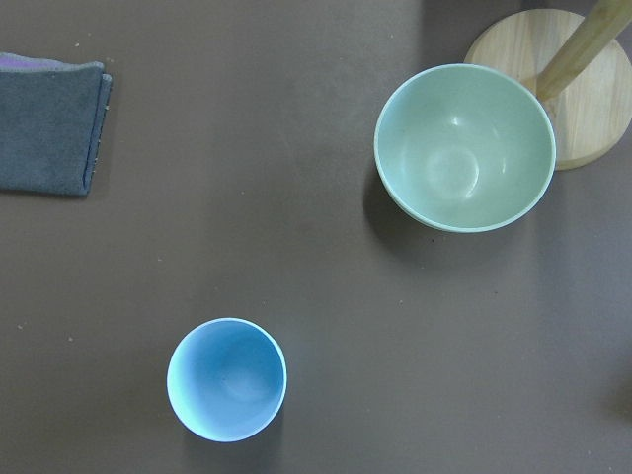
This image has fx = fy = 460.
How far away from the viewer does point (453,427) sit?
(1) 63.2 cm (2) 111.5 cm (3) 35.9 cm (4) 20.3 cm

3

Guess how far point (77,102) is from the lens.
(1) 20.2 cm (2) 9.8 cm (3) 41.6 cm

3

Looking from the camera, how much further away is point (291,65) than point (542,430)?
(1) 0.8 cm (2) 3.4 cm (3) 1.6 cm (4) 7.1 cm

4

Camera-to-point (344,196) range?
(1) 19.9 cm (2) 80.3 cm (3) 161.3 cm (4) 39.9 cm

4

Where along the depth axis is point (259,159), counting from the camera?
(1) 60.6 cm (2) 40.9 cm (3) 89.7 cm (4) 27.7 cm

2

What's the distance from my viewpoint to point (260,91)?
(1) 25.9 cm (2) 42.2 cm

2

